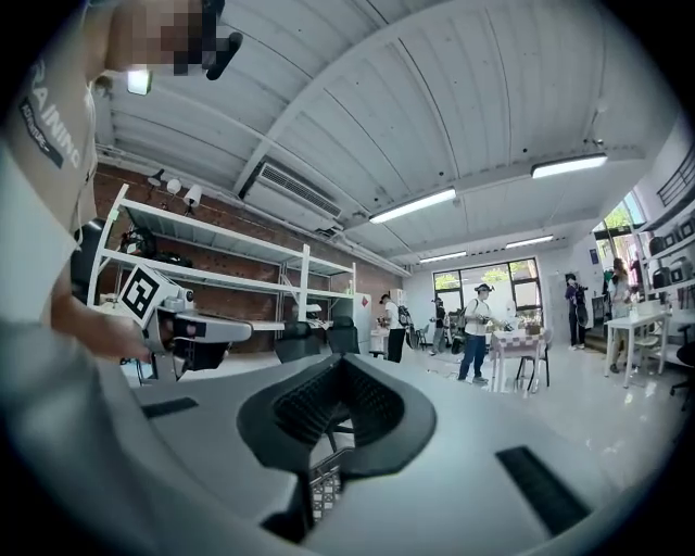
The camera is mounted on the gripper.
The picture puts the point at (x=419, y=275) at a depth of 539 centimetres.
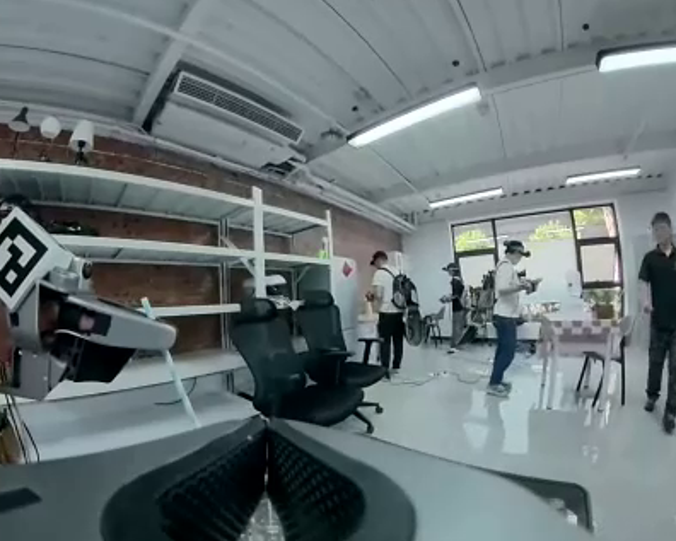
The picture puts the point at (x=475, y=405) at a depth of 229 centimetres.
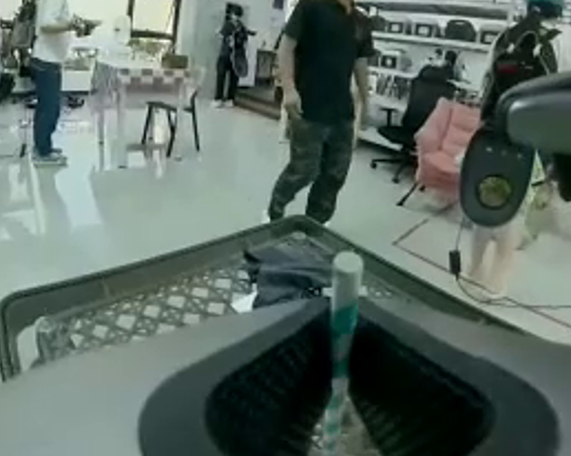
The picture puts the point at (x=392, y=195) at a depth of 265 centimetres.
